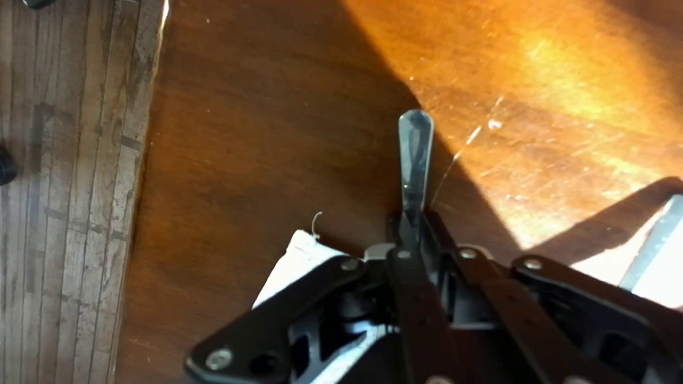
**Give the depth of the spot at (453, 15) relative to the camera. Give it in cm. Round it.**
14 cm

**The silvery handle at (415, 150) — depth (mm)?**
161 mm

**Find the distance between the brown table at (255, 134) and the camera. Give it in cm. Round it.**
17 cm

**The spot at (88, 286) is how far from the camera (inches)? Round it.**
47 in

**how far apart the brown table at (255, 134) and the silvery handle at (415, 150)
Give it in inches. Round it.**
3 in

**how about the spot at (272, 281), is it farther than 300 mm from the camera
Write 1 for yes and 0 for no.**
0

